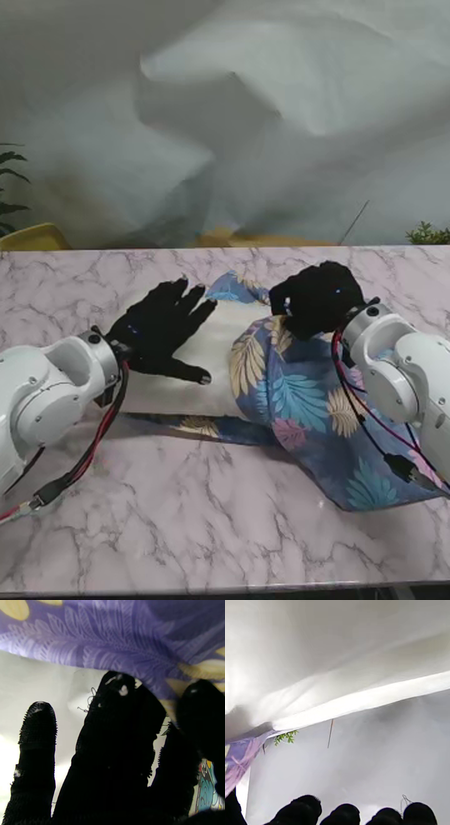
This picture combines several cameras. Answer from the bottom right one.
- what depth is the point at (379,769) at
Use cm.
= 66.5
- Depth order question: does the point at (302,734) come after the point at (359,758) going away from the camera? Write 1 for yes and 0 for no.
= 1
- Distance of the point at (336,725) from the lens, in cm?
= 78.2
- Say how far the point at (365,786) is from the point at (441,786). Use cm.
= 18.1
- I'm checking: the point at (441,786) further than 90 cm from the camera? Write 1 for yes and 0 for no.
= 0
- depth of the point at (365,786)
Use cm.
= 66.8
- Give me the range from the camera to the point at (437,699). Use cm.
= 66.2
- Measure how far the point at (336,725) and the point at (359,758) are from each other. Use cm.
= 13.6
